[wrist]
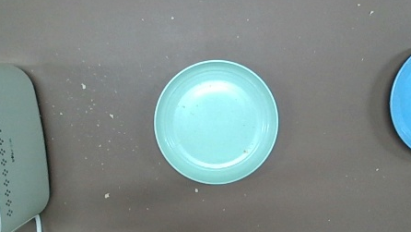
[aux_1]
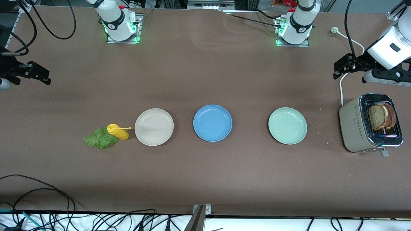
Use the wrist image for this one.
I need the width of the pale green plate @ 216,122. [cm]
The pale green plate @ 216,122 is approximately 20.0 cm in width.
